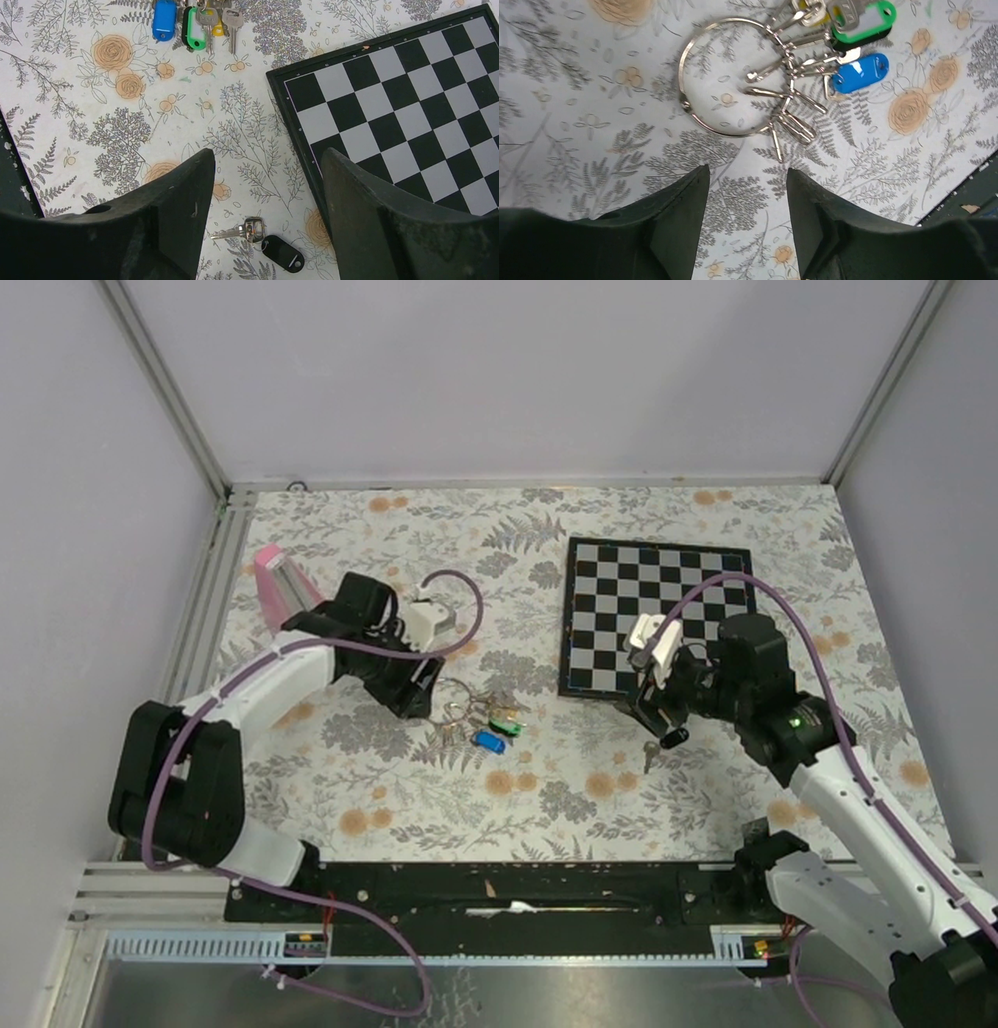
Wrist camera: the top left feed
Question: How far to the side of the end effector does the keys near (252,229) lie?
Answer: Left 1.6cm.

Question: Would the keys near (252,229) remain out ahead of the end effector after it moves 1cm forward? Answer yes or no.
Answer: Yes.

